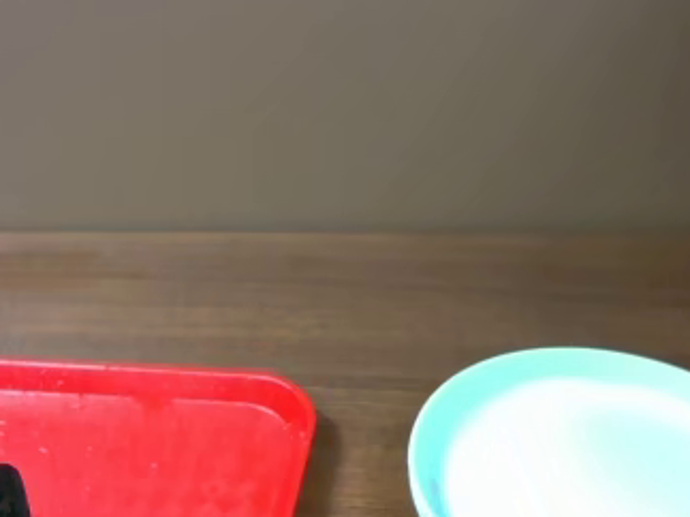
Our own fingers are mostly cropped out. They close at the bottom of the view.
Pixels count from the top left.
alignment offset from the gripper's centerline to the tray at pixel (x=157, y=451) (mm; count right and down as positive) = [-112, 185]
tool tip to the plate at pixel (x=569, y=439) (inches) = 12
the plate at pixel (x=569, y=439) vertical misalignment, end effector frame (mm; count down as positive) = 173
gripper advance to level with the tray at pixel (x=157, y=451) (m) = 0.22
